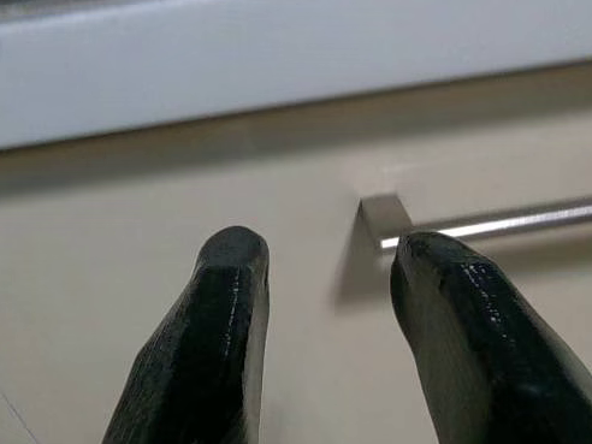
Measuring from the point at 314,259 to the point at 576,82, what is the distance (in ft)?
0.40

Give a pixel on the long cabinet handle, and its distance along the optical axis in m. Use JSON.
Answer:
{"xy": [513, 220], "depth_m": 0.176}

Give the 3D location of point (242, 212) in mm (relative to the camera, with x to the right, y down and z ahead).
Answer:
(-22, -4, 197)

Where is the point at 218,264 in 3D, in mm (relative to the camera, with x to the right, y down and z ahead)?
(-14, 7, 84)

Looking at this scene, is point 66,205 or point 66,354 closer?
point 66,205

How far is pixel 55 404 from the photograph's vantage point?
255 millimetres

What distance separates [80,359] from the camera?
237 millimetres

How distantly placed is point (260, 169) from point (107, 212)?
64 mm

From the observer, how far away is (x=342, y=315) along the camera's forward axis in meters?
0.23

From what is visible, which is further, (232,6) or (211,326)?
(232,6)

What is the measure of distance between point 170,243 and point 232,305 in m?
0.14

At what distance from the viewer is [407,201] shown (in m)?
0.20

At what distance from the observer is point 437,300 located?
3.12 inches

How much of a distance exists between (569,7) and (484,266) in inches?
4.44

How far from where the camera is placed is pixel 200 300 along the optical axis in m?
0.07

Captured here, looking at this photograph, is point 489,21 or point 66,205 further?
point 66,205

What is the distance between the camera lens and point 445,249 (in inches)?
3.50

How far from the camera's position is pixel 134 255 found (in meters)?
0.20
